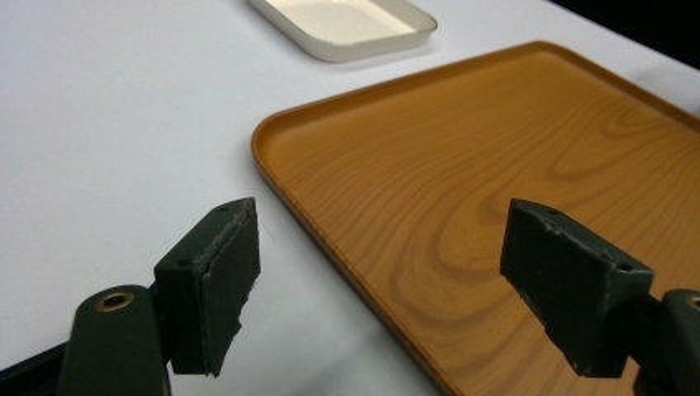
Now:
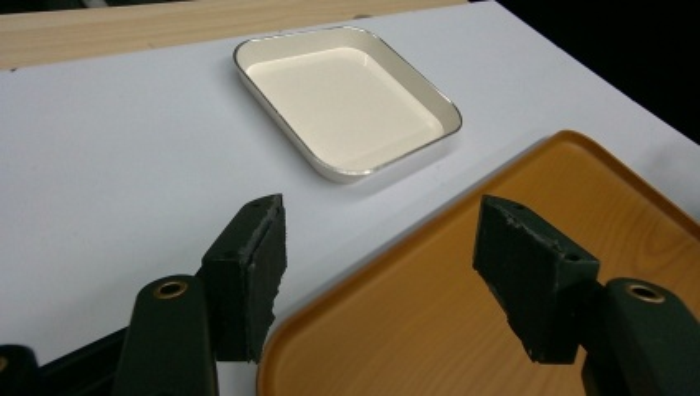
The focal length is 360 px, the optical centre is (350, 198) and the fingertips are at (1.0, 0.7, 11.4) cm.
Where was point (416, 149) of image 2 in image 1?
[395, 36]
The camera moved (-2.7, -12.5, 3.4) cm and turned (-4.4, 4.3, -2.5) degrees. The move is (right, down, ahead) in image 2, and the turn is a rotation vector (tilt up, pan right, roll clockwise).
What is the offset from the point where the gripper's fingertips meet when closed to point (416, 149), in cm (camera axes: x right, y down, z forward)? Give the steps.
In image 1: (395, 36)
Lens distortion: small
Without the rotation = (395, 36) rotated by (4.4, -4.3, 2.5) degrees = (377, 4)
Disparity in y = 4 - 149 = -145 px
Pixels from centre = 4 - 198 = -194 px
Depth = (focal length × move down - pixels from centre × move ahead) / disparity = (360 × (-12.5) - (-194) × 3.4) / (-145) = (-4500 - (-659.6)) / (-145) = -3840.4 / (-145) = 26.5 cm
Right of the camera = (x - centre x) × depth / focal length = (416 - 350) × 26.5 / 360 = 4.9 cm
Down from the camera = (y - centre y) × depth / focal length = (149 - 198) × 26.5 / 360 = -3.6 cm
From the fingertips = (right, down, depth) - fingertips = (4.9, -3.6, 26.5) - (1.0, 0.7, 11.4) = (3.9, -4.3, 15.1) cm
Between the fingers? no
